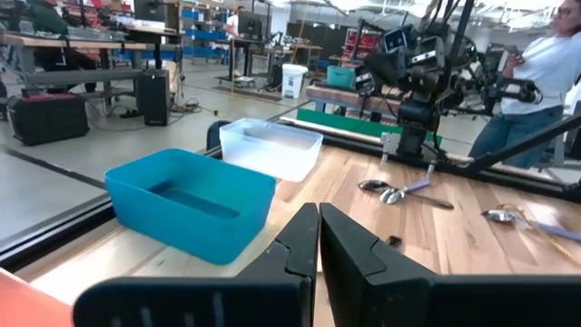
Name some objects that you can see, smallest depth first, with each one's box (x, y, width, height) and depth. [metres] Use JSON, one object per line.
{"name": "blue plastic bin", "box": [104, 149, 172, 115], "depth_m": 0.432}
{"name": "metal spoon", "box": [379, 187, 75, 23], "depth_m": 0.530}
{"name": "clear plastic bin", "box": [220, 118, 103, 64], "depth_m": 0.534}
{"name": "black case", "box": [7, 94, 83, 51], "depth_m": 2.447}
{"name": "black speaker", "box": [136, 70, 35, 56], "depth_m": 3.317}
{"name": "computer monitor", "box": [238, 12, 25, 30], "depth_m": 4.557}
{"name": "white bucket", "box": [281, 64, 27, 35], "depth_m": 4.720}

